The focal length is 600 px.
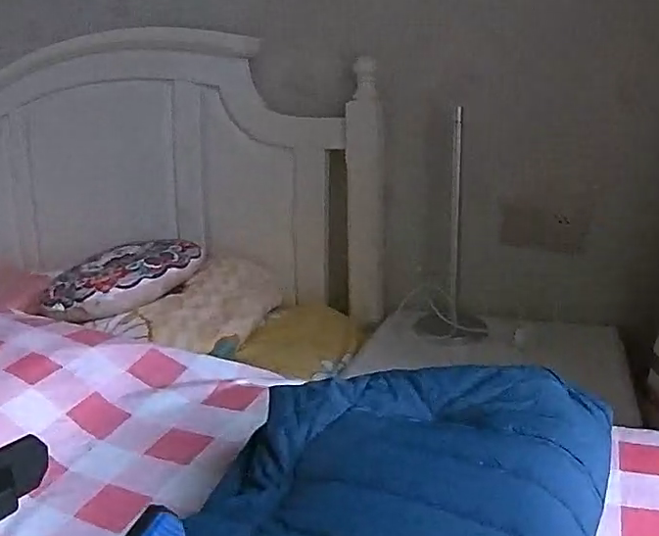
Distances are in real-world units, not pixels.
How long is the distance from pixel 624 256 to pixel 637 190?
148 mm

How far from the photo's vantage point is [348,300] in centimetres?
139.2

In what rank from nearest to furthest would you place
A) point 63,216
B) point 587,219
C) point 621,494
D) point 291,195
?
1. point 621,494
2. point 587,219
3. point 291,195
4. point 63,216

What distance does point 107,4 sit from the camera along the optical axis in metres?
1.470

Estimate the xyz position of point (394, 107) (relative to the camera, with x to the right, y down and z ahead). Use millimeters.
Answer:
(133, -352, 1284)

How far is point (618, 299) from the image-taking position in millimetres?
1216

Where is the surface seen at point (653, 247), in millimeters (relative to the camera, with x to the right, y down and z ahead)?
(686, -59, 1160)

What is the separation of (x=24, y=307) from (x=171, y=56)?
0.687 metres

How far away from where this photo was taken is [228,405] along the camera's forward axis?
2.232 ft

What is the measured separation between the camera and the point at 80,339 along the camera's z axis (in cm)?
75.4

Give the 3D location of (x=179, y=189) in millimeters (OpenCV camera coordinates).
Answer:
(-378, -201, 1483)

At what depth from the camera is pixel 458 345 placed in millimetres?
1173

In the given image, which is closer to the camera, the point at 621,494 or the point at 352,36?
the point at 621,494

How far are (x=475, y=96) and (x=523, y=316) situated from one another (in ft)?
1.633

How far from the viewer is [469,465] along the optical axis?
0.377 meters

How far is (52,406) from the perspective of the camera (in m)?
0.624

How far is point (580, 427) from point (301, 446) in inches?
8.93

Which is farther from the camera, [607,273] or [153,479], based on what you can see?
[607,273]

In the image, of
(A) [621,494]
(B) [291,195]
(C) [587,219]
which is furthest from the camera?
(B) [291,195]

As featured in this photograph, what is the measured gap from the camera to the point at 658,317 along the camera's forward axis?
1.192 meters

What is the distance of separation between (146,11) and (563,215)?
3.778ft

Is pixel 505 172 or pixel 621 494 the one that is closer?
pixel 621 494

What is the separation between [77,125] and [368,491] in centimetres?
149.6
